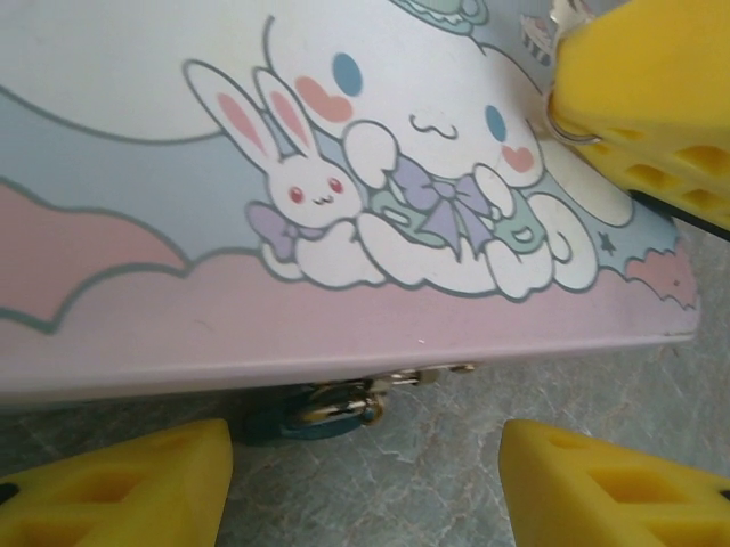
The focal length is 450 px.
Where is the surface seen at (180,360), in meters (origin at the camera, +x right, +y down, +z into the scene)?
(-0.018, 0.009, 0.045)

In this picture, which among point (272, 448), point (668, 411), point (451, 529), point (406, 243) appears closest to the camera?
point (406, 243)

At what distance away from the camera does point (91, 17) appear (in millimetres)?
50

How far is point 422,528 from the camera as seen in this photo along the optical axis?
5.32 inches

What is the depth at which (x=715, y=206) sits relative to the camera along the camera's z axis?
0.091 m

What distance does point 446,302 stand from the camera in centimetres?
6.6

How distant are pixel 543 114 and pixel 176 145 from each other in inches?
3.05

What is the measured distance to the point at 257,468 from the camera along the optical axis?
11.6cm

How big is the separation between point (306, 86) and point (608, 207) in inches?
2.88

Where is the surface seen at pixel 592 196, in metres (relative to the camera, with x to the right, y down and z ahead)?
(0.051, -0.017, 0.097)

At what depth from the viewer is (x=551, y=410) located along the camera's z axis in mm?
181

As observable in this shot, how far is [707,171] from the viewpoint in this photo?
79 millimetres

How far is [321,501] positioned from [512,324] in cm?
8.1

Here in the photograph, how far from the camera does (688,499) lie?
61 millimetres

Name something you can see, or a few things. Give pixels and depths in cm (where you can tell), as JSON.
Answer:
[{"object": "small teal padlock", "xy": [307, 409]}, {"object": "cartoon-printed tin", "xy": [343, 308], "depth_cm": 5.7}]

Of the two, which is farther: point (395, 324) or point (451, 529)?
point (451, 529)

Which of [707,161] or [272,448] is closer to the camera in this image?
[707,161]

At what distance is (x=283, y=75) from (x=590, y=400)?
0.195 metres
